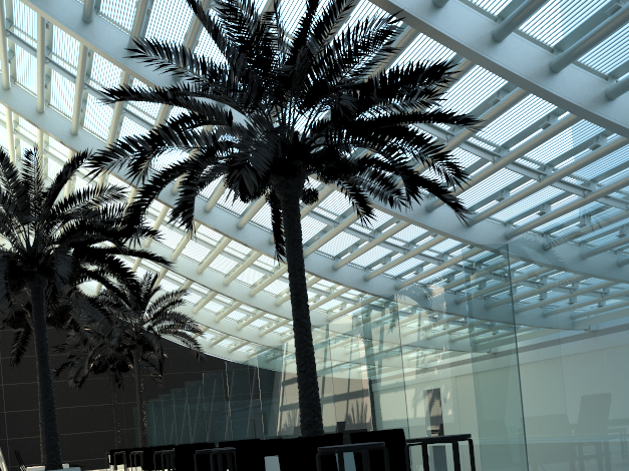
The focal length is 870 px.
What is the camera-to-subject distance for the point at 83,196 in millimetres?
16891

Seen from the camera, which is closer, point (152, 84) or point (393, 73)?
point (393, 73)

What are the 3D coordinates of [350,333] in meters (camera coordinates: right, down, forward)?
(0.55, 1.47, 13.25)

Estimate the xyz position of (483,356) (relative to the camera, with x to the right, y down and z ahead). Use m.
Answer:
(1.67, 1.18, 8.63)

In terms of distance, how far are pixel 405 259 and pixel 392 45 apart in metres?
8.89

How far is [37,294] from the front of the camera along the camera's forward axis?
1627 centimetres

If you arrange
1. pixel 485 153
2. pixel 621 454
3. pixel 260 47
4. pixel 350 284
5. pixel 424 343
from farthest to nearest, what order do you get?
pixel 350 284, pixel 485 153, pixel 260 47, pixel 424 343, pixel 621 454

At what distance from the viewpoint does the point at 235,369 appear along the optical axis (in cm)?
1935

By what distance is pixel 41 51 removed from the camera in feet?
65.1

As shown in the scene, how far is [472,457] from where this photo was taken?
8966 millimetres

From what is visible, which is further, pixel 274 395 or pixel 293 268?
pixel 274 395

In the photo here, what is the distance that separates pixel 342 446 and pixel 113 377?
30.5 metres

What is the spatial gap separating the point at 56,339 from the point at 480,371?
34.2 meters

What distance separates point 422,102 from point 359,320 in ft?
10.4

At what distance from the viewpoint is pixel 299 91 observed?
1125 cm

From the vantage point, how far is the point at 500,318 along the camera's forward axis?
8.78 metres

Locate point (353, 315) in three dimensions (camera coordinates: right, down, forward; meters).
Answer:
(0.59, 1.18, 13.12)

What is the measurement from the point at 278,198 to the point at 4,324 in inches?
383

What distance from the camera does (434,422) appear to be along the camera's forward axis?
10495 millimetres

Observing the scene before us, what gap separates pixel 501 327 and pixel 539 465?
4.67ft

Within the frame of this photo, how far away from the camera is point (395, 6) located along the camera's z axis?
1260 centimetres

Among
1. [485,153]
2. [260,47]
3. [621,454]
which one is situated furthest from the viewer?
[485,153]

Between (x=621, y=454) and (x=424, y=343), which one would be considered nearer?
(x=621, y=454)
